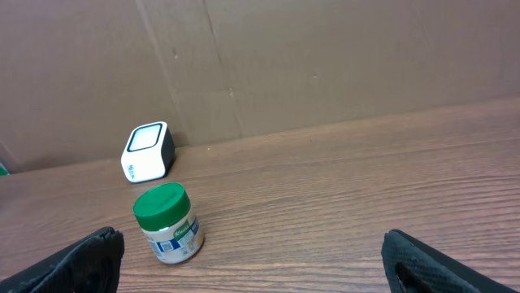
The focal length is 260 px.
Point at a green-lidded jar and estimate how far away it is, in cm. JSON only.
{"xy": [163, 211], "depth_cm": 30.2}
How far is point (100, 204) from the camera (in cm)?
52.1
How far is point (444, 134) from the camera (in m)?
0.461
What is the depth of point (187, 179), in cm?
53.0
